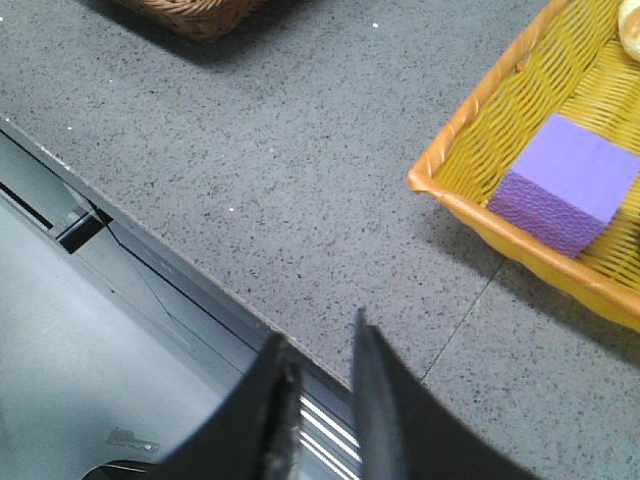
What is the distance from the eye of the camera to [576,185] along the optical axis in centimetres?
28.6

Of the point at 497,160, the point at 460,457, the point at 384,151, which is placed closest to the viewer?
the point at 460,457

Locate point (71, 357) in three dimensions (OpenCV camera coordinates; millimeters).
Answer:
(-599, 282, 1221)

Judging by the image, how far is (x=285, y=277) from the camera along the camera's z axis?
1.114ft

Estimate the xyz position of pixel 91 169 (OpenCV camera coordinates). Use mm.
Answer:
(-178, -55, 391)

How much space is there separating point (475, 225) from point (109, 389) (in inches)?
44.02

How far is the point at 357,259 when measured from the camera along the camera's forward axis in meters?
0.346

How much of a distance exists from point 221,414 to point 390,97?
1.266 feet

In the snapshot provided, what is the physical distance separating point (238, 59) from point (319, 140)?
0.122 metres

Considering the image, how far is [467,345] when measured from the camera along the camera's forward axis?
314 mm

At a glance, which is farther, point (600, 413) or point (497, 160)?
point (497, 160)

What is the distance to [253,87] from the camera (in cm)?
43.6

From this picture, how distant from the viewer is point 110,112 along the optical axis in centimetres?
42.2

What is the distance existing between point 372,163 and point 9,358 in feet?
3.946

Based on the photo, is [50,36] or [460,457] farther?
[50,36]

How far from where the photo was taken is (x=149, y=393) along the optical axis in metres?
1.167

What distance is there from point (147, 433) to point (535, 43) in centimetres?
108.7

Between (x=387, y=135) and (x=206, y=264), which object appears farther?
(x=387, y=135)

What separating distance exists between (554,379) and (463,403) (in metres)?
0.057

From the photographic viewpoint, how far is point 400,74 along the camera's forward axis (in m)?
0.442

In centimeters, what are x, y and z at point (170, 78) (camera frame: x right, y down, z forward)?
(-13.2, -14.2, 44.2)

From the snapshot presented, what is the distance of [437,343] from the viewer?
1.033ft

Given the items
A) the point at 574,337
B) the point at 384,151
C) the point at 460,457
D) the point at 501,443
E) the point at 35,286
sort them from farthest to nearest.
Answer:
the point at 35,286, the point at 384,151, the point at 574,337, the point at 501,443, the point at 460,457
